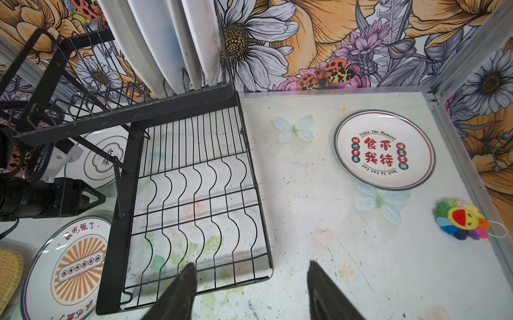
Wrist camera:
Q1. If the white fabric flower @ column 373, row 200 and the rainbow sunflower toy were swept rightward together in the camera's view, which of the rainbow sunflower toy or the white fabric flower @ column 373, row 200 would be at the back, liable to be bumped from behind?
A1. The white fabric flower.

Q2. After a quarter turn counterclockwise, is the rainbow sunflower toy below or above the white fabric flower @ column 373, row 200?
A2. Above.

